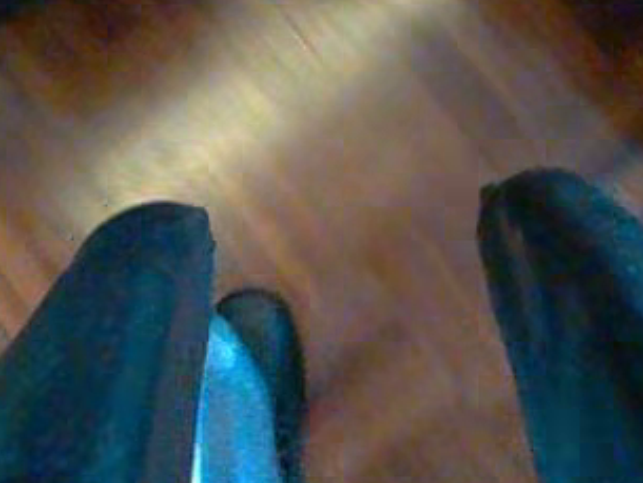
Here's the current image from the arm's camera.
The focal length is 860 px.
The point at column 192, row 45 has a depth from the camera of 66.6 centimeters.
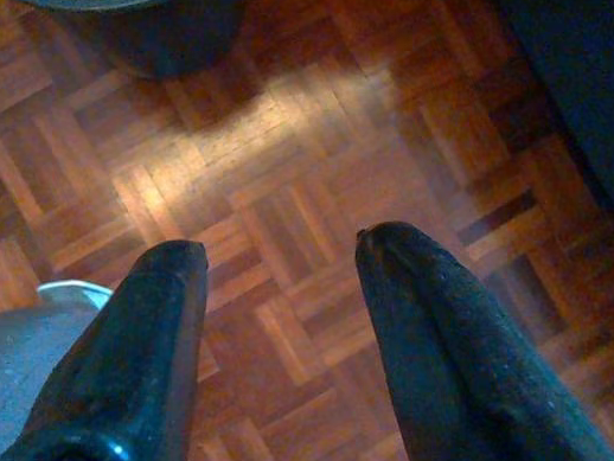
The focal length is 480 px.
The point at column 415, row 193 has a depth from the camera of 66.4 centimeters.
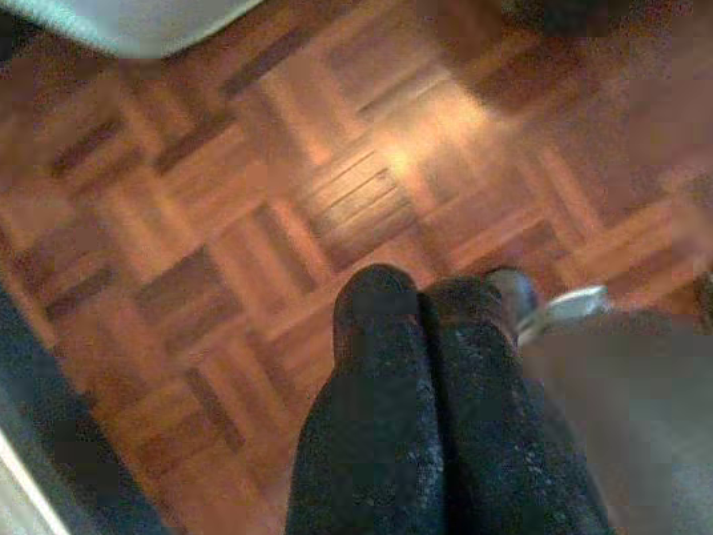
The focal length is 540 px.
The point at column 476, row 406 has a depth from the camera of 6.1 centimeters.
